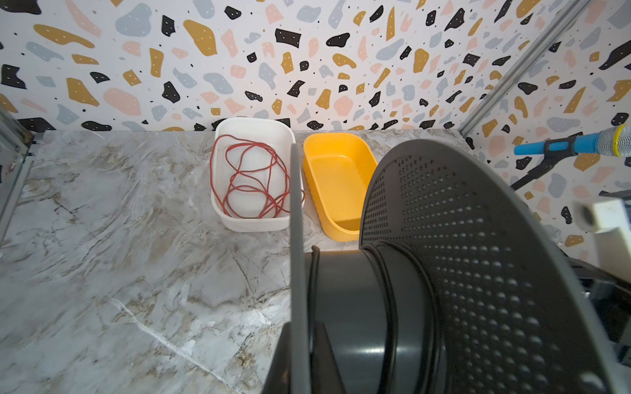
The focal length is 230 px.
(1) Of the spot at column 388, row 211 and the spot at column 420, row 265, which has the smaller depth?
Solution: the spot at column 420, row 265
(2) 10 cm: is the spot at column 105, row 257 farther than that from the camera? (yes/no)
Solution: yes
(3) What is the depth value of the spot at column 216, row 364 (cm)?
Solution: 31.2 cm
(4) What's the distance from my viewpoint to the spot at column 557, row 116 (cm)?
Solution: 64.3 cm
